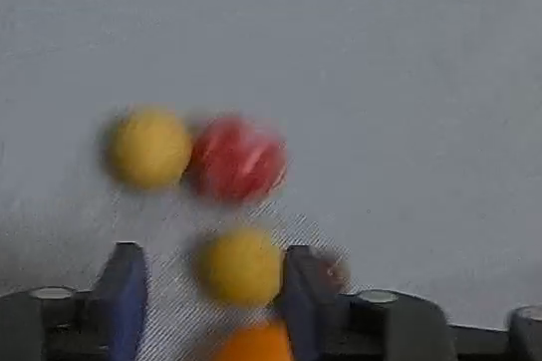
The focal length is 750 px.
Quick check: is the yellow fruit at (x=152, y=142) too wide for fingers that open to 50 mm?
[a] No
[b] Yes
a
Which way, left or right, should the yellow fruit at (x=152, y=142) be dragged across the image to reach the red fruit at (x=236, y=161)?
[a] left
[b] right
b
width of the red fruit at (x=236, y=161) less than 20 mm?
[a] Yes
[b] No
b
